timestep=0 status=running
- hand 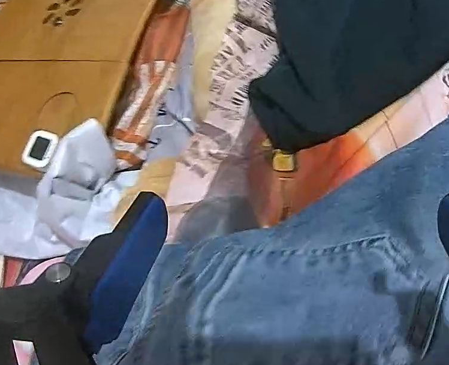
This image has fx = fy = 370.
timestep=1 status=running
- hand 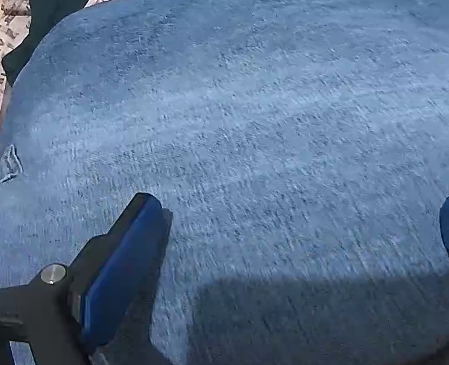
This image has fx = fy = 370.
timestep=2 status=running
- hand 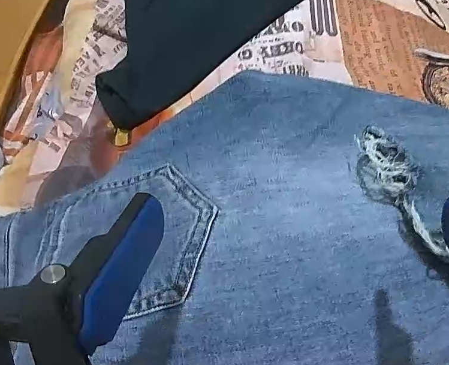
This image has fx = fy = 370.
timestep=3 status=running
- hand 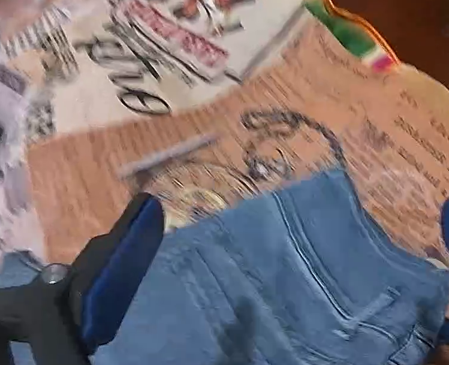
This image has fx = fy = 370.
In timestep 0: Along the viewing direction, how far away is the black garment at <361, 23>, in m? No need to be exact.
~0.33 meters.
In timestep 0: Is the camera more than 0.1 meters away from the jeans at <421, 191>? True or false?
True.
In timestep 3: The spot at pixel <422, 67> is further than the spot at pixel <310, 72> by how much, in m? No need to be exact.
~0.65 meters.
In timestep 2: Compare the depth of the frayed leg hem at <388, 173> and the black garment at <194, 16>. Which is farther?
The black garment.
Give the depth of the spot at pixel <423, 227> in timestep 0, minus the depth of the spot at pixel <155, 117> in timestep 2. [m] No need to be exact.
-0.18 meters.
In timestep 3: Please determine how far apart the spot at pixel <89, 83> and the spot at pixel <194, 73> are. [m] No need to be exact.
~0.14 meters.
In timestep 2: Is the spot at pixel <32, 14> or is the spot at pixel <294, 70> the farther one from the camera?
The spot at pixel <32, 14>.
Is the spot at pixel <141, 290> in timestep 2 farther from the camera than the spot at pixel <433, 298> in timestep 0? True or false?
True.
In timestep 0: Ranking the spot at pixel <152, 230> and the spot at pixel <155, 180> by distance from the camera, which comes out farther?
The spot at pixel <155, 180>.
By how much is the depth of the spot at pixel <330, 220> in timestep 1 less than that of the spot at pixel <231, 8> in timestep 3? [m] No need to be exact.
0.41 meters.
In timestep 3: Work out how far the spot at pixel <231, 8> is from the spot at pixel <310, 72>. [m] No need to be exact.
~0.19 meters.
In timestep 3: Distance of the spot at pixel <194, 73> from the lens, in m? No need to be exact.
~0.48 meters.
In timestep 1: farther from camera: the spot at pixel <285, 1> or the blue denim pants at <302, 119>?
The spot at pixel <285, 1>.
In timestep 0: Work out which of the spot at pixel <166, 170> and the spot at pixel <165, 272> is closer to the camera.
The spot at pixel <165, 272>.
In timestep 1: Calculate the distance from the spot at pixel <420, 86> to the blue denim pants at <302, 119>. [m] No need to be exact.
~0.05 meters.
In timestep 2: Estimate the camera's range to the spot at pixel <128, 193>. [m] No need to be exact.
~0.25 meters.
